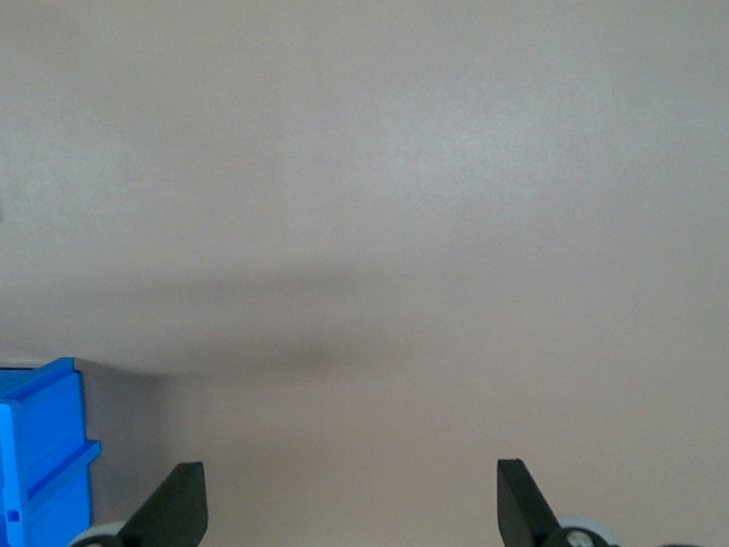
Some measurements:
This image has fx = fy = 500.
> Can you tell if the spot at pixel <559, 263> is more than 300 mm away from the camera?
yes
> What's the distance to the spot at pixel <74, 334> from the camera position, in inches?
26.0 in.
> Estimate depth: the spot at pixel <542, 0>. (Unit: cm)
57.3 cm, roughly.
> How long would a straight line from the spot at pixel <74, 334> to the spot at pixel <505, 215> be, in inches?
Around 22.7 in, point to point.
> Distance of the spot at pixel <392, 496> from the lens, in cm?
Looks like 67.3 cm.
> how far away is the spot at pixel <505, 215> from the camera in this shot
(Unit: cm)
The camera is 61.1 cm from the spot at pixel <505, 215>.
